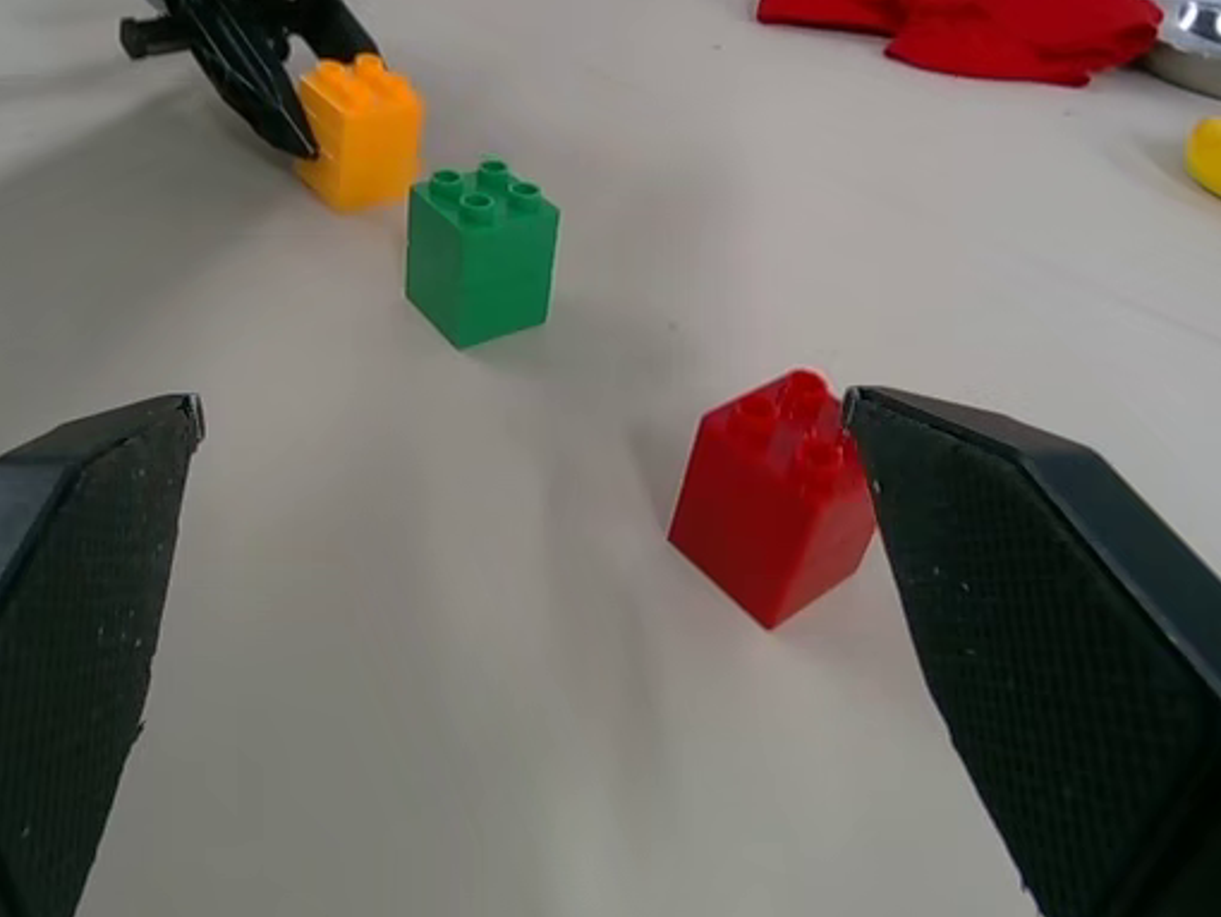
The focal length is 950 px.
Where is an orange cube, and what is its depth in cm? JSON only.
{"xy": [362, 108], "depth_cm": 31.1}
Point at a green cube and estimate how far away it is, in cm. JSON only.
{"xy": [484, 228], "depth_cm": 25.3}
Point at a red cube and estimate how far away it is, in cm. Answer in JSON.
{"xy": [772, 518], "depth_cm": 18.9}
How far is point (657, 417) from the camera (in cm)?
25.6
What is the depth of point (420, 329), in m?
0.282
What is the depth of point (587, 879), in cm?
15.8
